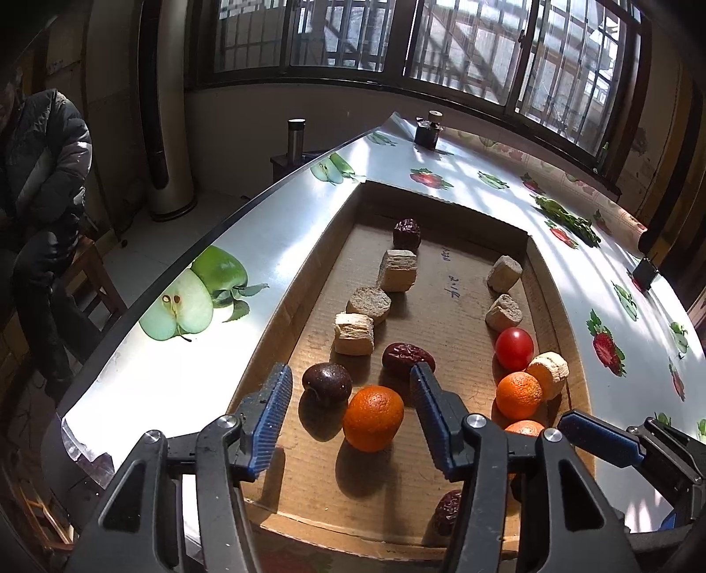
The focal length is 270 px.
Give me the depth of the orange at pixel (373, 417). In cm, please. roughly 11.0 centimeters
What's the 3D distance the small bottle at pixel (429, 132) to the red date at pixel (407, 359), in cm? roughly 59.2 centimeters
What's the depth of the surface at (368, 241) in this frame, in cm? roughly 25.4 centimeters
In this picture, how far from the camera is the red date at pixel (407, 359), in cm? roughly 14.9 centimeters
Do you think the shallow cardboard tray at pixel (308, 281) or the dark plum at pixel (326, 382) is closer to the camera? the dark plum
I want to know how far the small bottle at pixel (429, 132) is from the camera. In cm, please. roughly 53.5 centimeters
